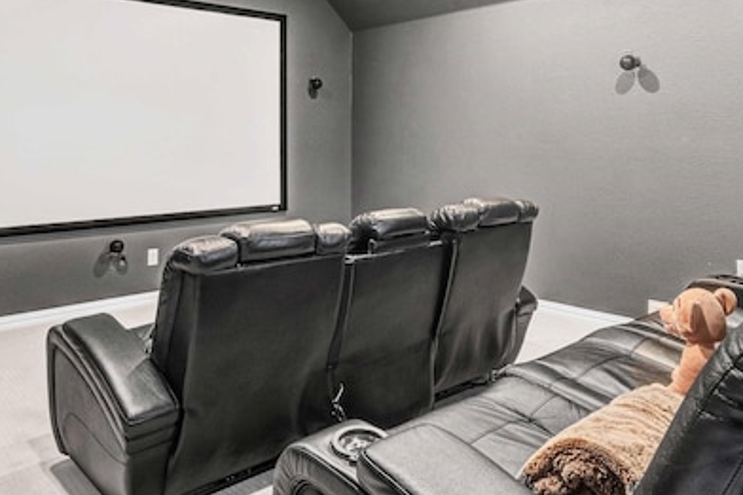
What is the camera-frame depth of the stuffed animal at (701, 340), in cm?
163.6
